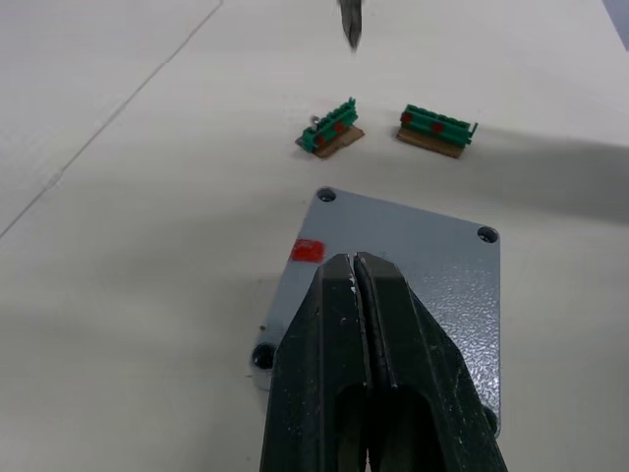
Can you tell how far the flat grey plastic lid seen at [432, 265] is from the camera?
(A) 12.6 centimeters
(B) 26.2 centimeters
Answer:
(A)
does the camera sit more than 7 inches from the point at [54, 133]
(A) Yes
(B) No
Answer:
(A)
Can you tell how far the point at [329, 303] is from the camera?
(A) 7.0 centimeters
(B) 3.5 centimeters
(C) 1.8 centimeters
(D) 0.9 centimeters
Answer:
(A)
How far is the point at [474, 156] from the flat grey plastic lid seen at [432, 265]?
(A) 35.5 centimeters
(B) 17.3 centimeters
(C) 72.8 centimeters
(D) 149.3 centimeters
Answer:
(B)
